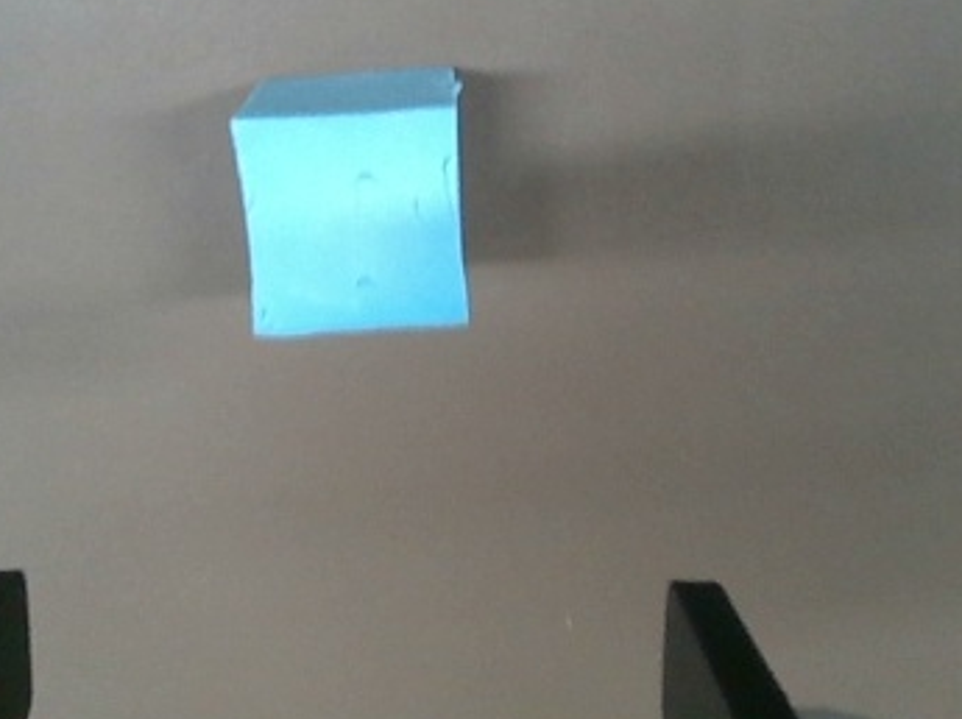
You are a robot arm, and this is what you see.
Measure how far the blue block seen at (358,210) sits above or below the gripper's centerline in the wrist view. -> Up: 2.3 in
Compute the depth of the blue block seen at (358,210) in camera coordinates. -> 11.2 in
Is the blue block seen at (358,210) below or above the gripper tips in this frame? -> Above
